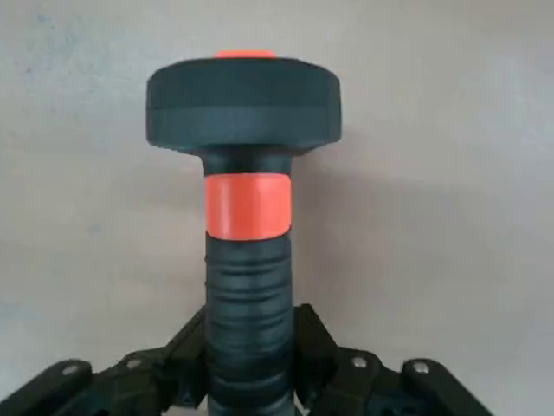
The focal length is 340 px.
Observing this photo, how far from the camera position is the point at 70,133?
0.222 meters

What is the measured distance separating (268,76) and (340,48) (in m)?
0.158

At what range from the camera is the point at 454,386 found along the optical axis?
8.7 cm

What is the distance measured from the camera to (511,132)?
22.4 centimetres

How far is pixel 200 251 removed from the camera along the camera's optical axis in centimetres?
24.0

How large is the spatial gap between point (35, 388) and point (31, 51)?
216 mm

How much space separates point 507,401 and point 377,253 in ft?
0.568

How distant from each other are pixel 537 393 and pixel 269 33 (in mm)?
343

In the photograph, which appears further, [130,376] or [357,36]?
[357,36]

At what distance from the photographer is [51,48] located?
0.211 meters

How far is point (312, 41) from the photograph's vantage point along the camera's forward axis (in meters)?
0.211

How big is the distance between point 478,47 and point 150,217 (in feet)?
0.805

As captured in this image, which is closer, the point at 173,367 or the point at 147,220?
the point at 173,367

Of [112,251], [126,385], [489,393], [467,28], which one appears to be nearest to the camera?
[126,385]

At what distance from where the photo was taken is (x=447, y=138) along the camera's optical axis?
225 mm

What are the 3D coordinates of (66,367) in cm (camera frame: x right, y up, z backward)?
(-5.9, -4.3, -9.2)

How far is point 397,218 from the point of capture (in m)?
0.236

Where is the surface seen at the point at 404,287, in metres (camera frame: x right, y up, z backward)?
(0.093, -0.056, -0.248)

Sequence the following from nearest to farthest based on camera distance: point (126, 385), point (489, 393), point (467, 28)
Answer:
point (126, 385) → point (467, 28) → point (489, 393)

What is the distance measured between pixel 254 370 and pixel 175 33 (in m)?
0.202

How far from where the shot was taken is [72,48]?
0.211 m

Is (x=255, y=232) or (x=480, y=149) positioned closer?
(x=255, y=232)

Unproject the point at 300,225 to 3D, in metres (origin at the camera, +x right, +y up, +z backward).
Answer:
(0.015, -0.010, -0.236)
